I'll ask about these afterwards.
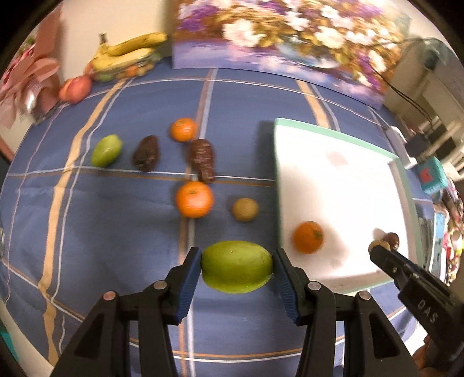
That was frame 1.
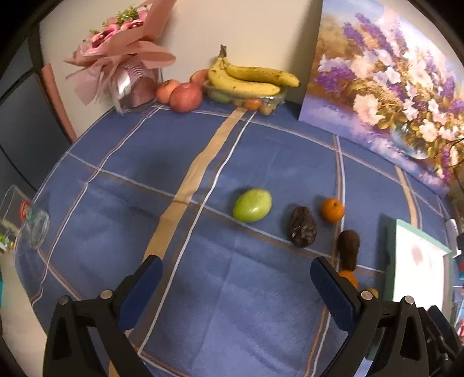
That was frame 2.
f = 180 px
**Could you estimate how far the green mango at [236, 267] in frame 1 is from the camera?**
4.1 in

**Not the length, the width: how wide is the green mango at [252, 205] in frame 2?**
1.6 in

